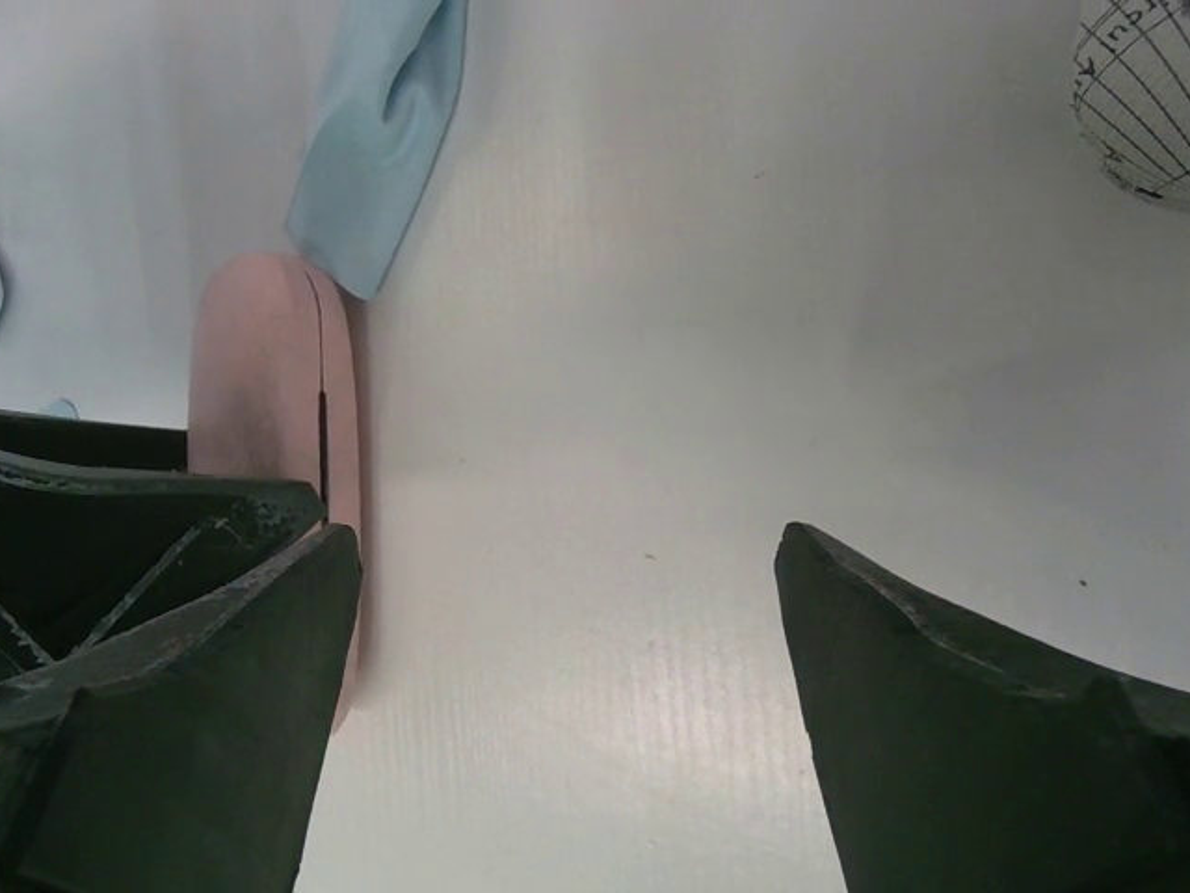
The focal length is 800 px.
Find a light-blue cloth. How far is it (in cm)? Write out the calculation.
Position in the image: (393, 79)
Edges: (314, 121), (436, 155)
Apparent size = √((436 - 314)² + (155 - 121)²) = 127 px
Real size ≈ 3.6 cm
Distance = focal length × real size / apparent size = 800 × 3.6 / 127 = 22.7 cm
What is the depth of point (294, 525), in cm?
22.0
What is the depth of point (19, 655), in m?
0.172
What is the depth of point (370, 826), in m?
0.272
